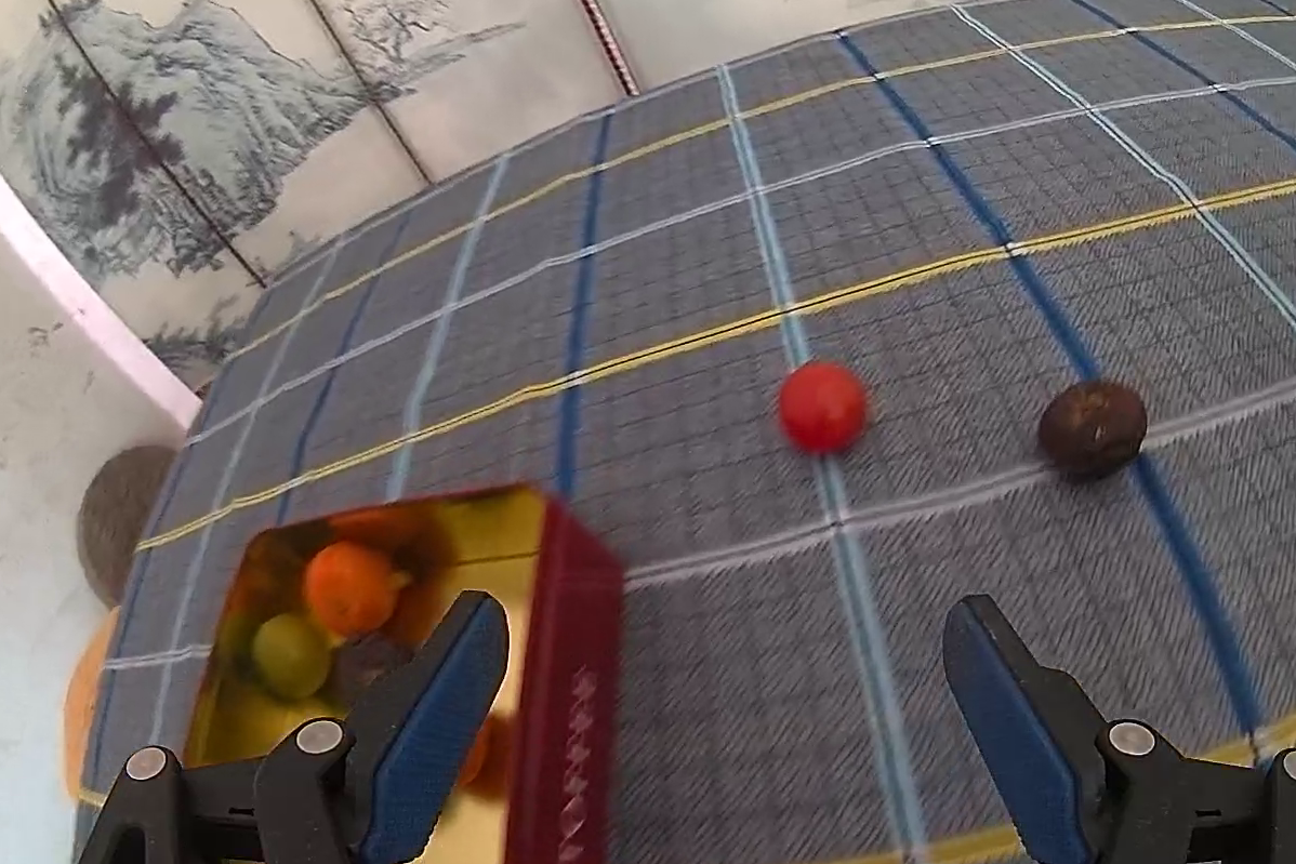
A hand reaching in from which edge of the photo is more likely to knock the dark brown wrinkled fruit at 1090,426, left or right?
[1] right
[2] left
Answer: [1] right
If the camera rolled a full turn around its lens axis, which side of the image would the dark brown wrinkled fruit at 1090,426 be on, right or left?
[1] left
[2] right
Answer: [2] right
